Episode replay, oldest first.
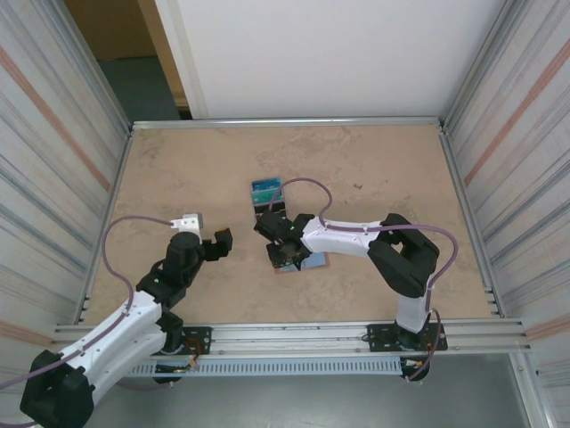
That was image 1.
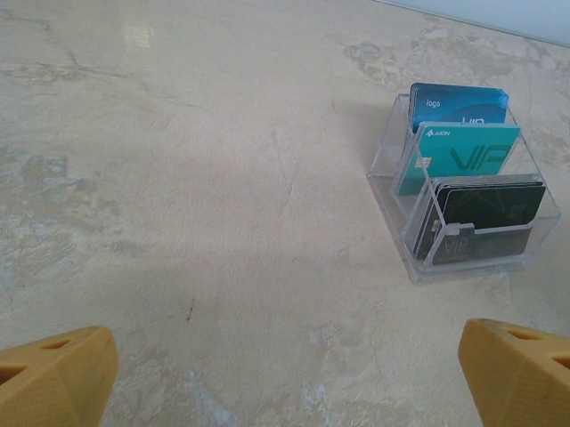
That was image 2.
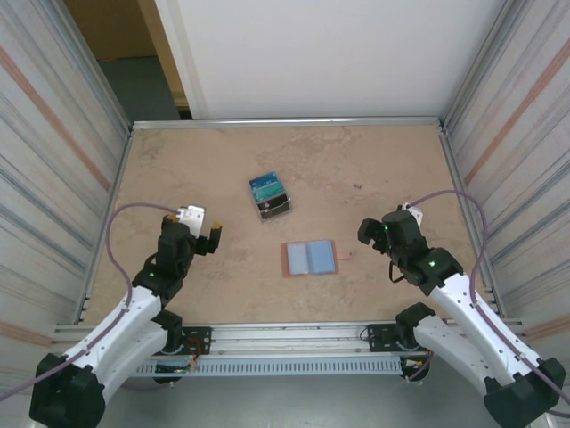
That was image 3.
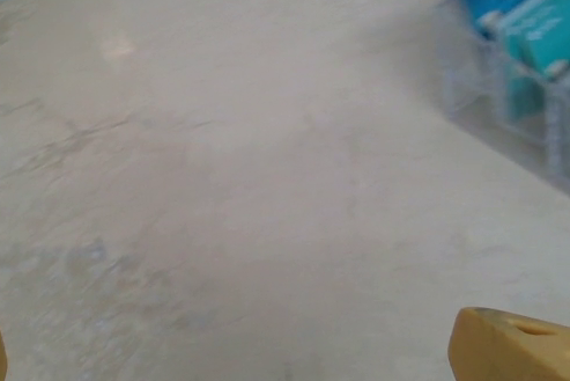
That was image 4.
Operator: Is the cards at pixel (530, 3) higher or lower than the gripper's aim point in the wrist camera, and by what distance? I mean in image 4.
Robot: 4.9 centimeters up
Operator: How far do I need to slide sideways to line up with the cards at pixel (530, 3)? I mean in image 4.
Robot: 14.6 centimeters to the right
